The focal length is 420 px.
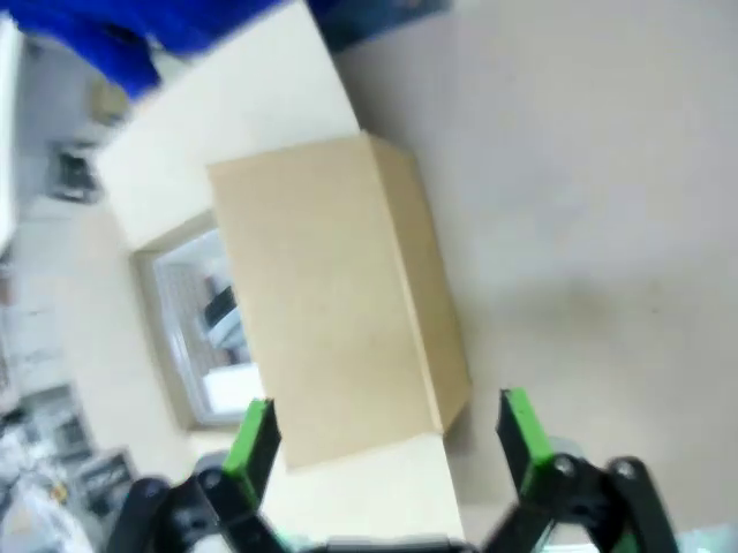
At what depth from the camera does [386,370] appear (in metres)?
0.32

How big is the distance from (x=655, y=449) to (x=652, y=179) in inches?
10.12

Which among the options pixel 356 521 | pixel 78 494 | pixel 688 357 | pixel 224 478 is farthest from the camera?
pixel 78 494

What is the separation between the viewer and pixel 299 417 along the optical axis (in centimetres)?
32.0

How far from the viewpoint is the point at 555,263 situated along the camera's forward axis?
352 millimetres

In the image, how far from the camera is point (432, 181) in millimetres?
396

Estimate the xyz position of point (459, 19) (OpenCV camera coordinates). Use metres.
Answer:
(0.091, -0.273, 0.359)

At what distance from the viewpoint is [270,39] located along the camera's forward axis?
0.30 metres

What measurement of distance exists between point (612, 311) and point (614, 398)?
0.272 ft

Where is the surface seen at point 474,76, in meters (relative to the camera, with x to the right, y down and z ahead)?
(0.101, -0.204, 0.362)

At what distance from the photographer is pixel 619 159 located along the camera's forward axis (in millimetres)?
314

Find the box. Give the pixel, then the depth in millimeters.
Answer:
(336, 300), 318 millimeters

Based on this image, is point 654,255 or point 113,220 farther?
point 113,220

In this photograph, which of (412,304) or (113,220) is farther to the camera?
(113,220)

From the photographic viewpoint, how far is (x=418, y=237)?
1.147ft

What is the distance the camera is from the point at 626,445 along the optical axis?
33.4 centimetres

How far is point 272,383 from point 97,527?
6.929ft

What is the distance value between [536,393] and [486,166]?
0.22 m
